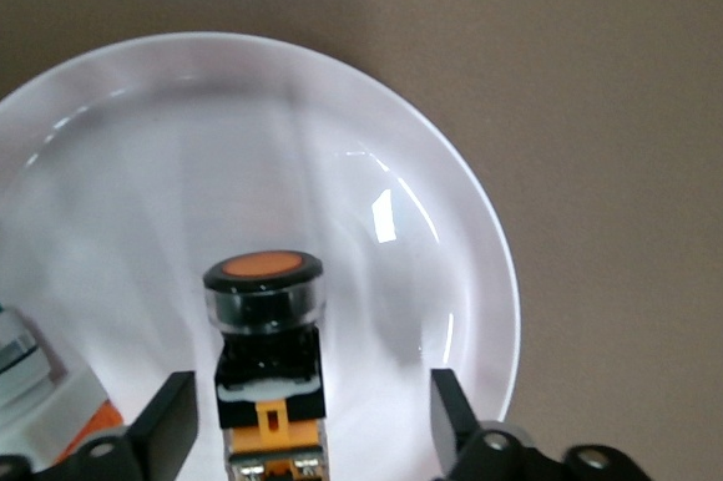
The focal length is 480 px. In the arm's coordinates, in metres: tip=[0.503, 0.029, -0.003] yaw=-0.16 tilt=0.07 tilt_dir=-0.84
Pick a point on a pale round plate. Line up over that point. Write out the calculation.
Pale round plate: pixel (160, 157)
Spot straight below the gripper: (312, 385)
Gap right in the image ≈ -0.045 m
Gap up in the image ≈ 0.078 m
Image right, in the arm's axes = (cos(yaw), sin(yaw)) = (cos(-0.16), sin(-0.16)) = (0.987, -0.159)
Image up, in the arm's axes = (-sin(yaw), cos(yaw)) = (0.159, 0.987)
Move = gap right * image right + gap up * image up = -0.045 * (0.987, -0.159) + 0.078 * (0.159, 0.987) = (-0.032, 0.084) m
Goal = tip + move = (0.503, 0.029) + (-0.032, 0.084) = (0.471, 0.113) m
Length of the move = sqrt((-0.032)^2 + 0.084^2) = 0.090 m
Lined up already (within 0.02 m)? 0.090 >= 0.02, so no
